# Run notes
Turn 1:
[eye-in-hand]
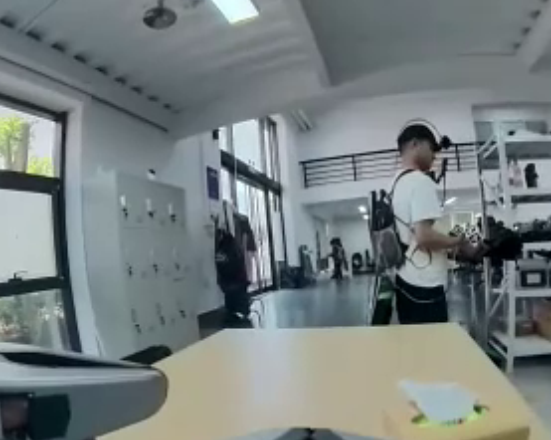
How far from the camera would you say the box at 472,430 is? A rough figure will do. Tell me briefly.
Somewhere near 0.2 meters.
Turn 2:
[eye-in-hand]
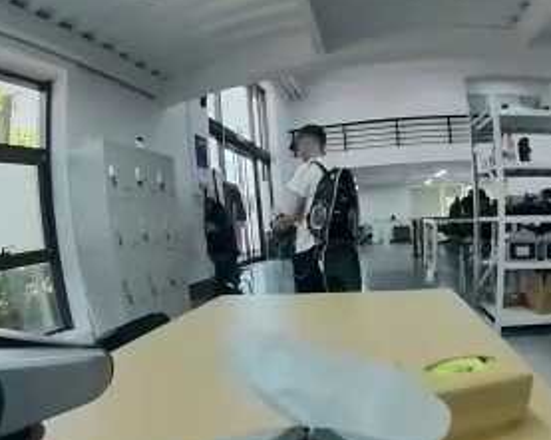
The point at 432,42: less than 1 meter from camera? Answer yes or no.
no
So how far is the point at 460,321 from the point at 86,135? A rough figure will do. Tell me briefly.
Estimated: 2.9 meters.
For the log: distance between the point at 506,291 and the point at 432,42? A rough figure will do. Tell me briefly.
roughly 2.4 meters
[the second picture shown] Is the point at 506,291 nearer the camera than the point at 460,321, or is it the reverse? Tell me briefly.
The closer one is the point at 460,321.
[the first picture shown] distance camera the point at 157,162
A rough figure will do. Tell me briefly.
I'd say 3.2 meters.
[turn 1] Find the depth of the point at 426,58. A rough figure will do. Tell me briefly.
2.6 meters.
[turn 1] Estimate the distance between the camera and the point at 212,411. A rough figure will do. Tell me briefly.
It's 0.5 meters away.
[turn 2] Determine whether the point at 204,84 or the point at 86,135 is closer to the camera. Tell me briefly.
The point at 86,135 is closer.
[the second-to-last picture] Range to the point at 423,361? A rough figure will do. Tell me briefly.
It's roughly 0.7 meters from the lens.
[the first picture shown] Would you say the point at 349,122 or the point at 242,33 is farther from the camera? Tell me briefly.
The point at 349,122, I'd say.
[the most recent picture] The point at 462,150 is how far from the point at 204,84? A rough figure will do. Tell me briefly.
Estimated: 4.2 meters.
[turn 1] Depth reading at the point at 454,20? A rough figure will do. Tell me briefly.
Roughly 2.0 meters.
